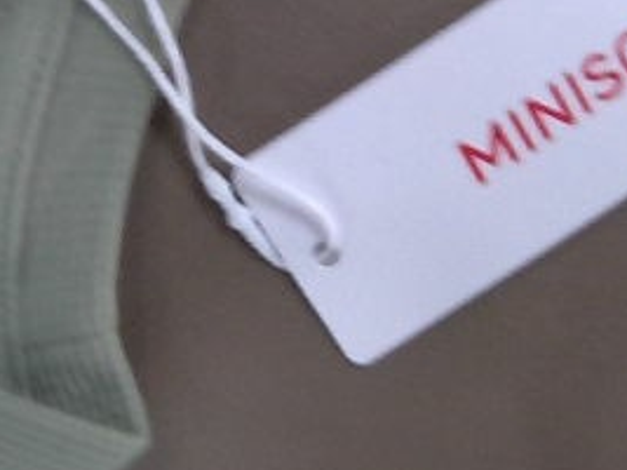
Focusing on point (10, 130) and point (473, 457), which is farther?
point (473, 457)

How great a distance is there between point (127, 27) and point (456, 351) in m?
0.075

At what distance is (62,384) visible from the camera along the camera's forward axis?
0.565ft

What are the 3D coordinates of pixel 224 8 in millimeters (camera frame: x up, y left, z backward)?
(35, 14, -164)

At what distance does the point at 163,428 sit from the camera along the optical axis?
177 mm

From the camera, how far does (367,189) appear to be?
17.3 centimetres

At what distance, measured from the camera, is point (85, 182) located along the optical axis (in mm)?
166

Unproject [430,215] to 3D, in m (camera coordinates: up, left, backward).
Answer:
(0.003, -0.019, -0.176)

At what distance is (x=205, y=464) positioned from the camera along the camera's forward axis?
7.05 inches

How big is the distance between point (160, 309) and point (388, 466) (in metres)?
0.047

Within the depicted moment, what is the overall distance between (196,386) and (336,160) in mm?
42

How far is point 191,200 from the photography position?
17.0 cm

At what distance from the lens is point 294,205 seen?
6.75 inches

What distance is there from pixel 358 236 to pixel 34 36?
0.193ft

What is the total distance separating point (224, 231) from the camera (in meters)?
0.171

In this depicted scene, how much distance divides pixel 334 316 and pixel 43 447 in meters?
0.050

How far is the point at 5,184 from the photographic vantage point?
164mm

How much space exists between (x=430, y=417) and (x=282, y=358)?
2.7 cm

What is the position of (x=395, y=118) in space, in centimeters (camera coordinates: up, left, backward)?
(1.8, -1.3, -17.1)

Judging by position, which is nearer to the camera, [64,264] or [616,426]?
[64,264]
